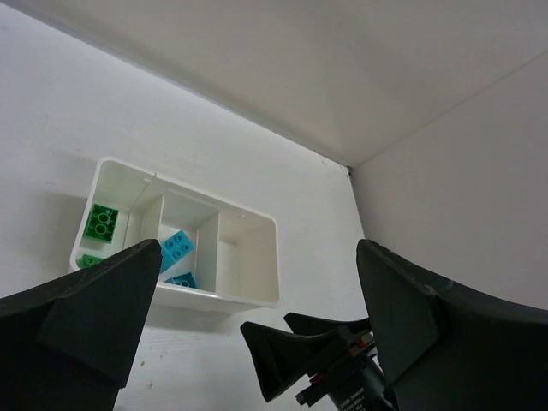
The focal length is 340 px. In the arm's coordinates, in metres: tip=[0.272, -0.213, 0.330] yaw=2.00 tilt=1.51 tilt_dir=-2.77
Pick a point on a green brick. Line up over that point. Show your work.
Green brick: pixel (101, 220)
Spot straight below the gripper: (74, 358)
Error right in the picture: about -0.022 m, ignoring height (the point only appears right of the landing spot because of the viewpoint)
Error up in the picture: about 0.158 m
Picture right, in the arm's axes = (cos(yaw), sin(yaw)) = (cos(2.00), sin(2.00)) = (-0.416, 0.909)
Picture up, in the arm's axes = (-sin(yaw), cos(yaw)) = (-0.909, -0.416)
Move = error right * picture right + error up * picture up = -0.022 * (-0.416, 0.909) + 0.158 * (-0.909, -0.416) = (-0.134, -0.086) m
New position = tip + move = (0.272, -0.213) + (-0.134, -0.086) = (0.138, -0.299) m
Distance to move = sqrt((-0.134)^2 + (-0.086)^2) = 0.159 m
Already lined up (within 0.02 m)? 0.159 >= 0.02, so no
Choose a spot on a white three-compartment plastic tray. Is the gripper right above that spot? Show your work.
White three-compartment plastic tray: pixel (233, 260)
Spot straight below the gripper: (74, 358)
Error right in the picture: about 0.188 m
Error up in the picture: about 0.172 m
Picture right, in the arm's axes = (cos(yaw), sin(yaw)) = (cos(2.00), sin(2.00)) = (-0.416, 0.909)
Picture up, in the arm's axes = (-sin(yaw), cos(yaw)) = (-0.909, -0.416)
Move = error right * picture right + error up * picture up = 0.188 * (-0.416, 0.909) + 0.172 * (-0.909, -0.416) = (-0.235, 0.099) m
New position = tip + move = (0.272, -0.213) + (-0.235, 0.099) = (0.037, -0.114) m
Distance to move = sqrt((-0.235)^2 + 0.099^2) = 0.255 m
Lined up (within 0.02 m)? 0.255 >= 0.02, so no
